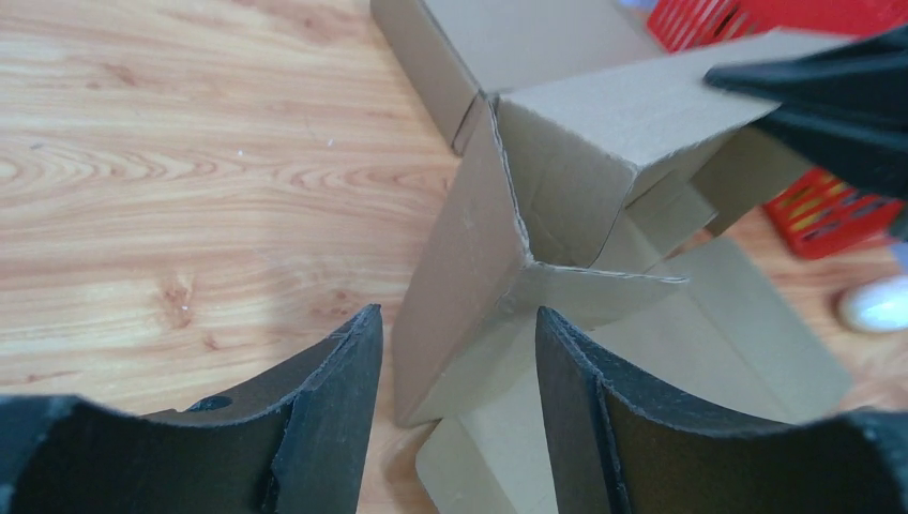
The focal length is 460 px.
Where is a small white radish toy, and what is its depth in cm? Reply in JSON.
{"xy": [875, 302], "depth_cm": 44.8}
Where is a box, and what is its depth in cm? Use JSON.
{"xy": [478, 48], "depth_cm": 37.2}
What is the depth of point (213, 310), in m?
0.264
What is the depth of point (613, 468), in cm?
7.4
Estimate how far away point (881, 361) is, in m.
0.463
